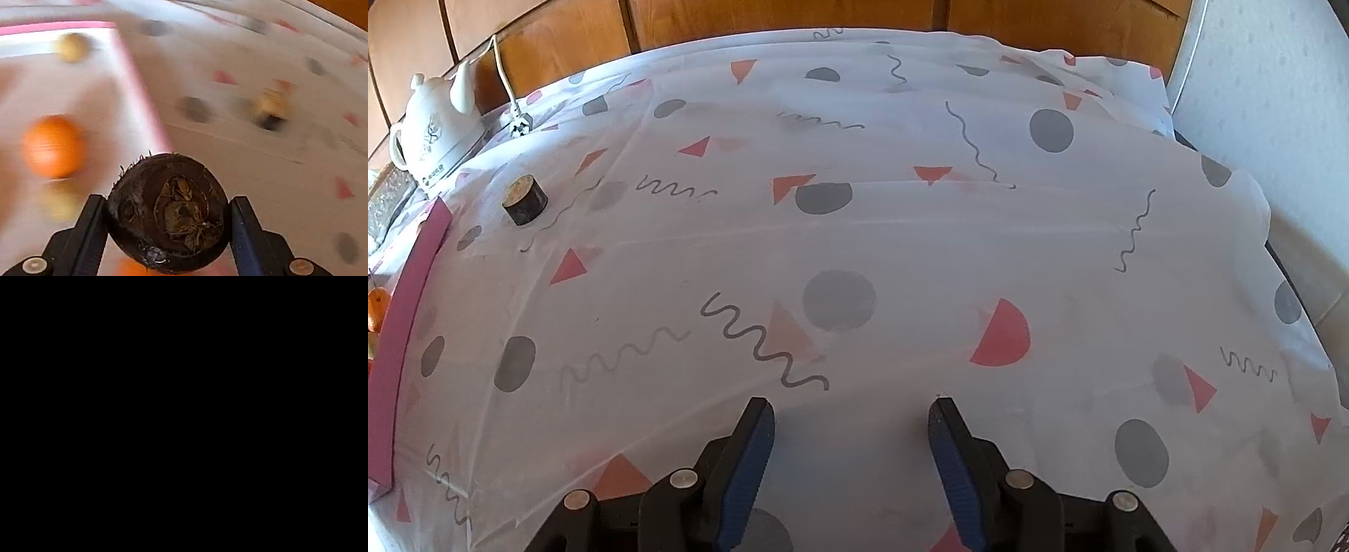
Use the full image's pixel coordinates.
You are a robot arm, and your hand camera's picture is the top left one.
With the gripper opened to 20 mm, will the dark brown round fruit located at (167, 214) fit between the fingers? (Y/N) N.
